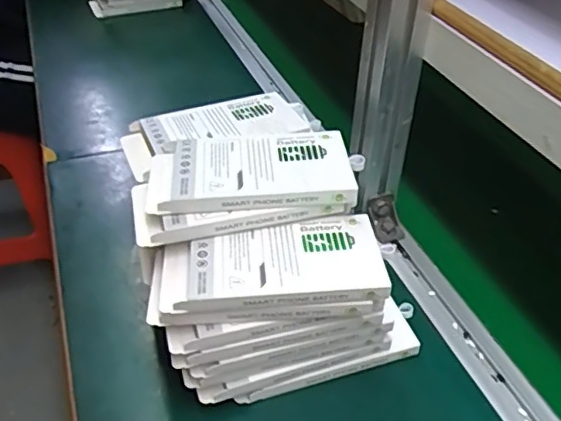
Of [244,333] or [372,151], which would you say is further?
[372,151]

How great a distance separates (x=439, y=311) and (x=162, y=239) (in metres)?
0.255

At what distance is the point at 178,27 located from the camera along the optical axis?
37.85 inches

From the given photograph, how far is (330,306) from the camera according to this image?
1.251 feet

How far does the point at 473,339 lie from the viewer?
19.41 inches

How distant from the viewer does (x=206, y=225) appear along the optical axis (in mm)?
403

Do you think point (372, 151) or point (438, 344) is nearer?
point (438, 344)

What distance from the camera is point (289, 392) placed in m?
0.437

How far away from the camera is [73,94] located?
78.5cm

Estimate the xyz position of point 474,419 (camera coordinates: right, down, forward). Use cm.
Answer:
(14.4, 15.5, 42.7)

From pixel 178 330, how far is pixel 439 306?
24.6 cm

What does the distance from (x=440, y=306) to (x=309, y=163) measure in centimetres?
19.1

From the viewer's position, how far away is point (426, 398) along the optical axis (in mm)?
438

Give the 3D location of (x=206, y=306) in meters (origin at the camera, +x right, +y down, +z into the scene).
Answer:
(-0.047, 0.062, 0.373)

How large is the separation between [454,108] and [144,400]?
15.73 inches

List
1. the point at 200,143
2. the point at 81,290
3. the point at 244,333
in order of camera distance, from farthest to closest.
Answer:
the point at 81,290
the point at 200,143
the point at 244,333

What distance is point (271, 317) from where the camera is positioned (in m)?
0.384

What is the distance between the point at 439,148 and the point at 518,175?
0.310 ft

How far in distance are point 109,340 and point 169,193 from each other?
14.2cm

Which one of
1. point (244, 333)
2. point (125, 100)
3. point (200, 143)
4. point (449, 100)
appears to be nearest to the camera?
point (244, 333)

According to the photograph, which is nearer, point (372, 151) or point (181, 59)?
point (372, 151)

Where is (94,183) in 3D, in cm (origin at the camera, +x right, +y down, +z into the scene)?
(-20.3, -2.9, 62.9)

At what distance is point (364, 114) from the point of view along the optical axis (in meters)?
0.527
